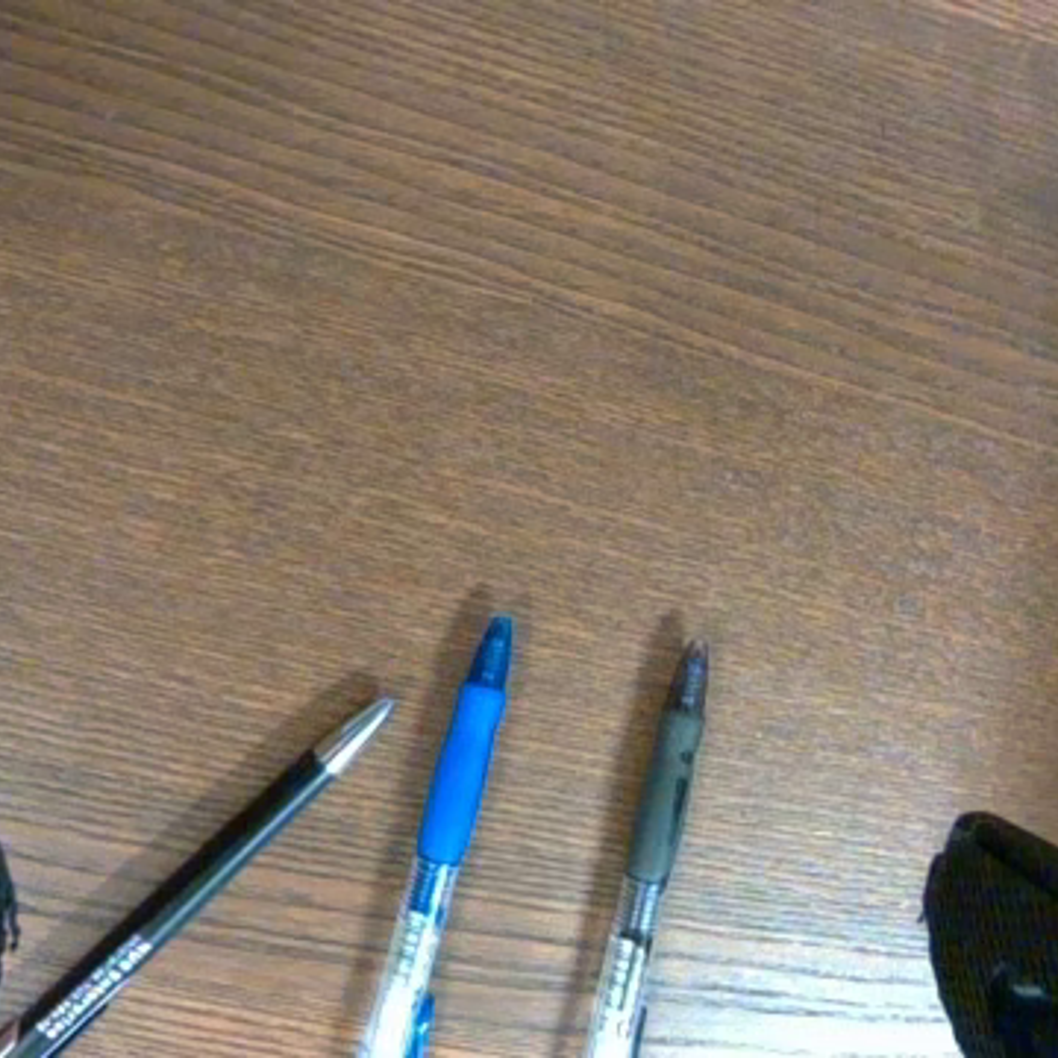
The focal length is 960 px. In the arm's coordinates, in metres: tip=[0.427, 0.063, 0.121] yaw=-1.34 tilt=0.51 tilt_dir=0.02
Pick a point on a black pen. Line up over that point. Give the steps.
Black pen: pixel (66, 1009)
Spot straight below the gripper: (416, 696)
Offset right in the picture ≈ -0.076 m
Offset up in the picture ≈ -0.066 m
Picture right, in the arm's axes = (cos(yaw), sin(yaw)) = (cos(-1.34), sin(-1.34)) = (0.229, -0.973)
Picture up, in the arm's axes = (-sin(yaw), cos(yaw)) = (0.973, 0.229)
Move = offset right × picture right + offset up × picture up = -0.076 × (0.229, -0.973) + (-0.066) × (0.973, 0.229) = (-0.082, 0.059) m
Goal = tip + move = (0.427, 0.063) + (-0.082, 0.059) = (0.345, 0.122) m
Distance to move = √((-0.082)² + 0.059²) = 0.101 m
Lined up before moving (within 0.02 m)? 0.101 ≥ 0.02, so no
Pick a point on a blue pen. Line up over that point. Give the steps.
Blue pen: pixel (407, 1003)
Spot straight below the gripper: (416, 696)
Offset right in the picture ≈ -0.002 m
Offset up in the picture ≈ -0.069 m
Picture right, in the arm's axes = (cos(yaw), sin(yaw)) = (cos(-1.34), sin(-1.34)) = (0.229, -0.973)
Picture up, in the arm's axes = (-sin(yaw), cos(yaw)) = (0.973, 0.229)
Move = offset right × picture right + offset up × picture up = -0.002 × (0.229, -0.973) + (-0.069) × (0.973, 0.229) = (-0.068, -0.014) m
Goal = tip + move = (0.427, 0.063) + (-0.068, -0.014) = (0.359, 0.049) m
Distance to move = √((-0.068)² + (-0.014)²) = 0.069 m
Lined up before moving (within 0.02 m)? 0.069 ≥ 0.02, so no
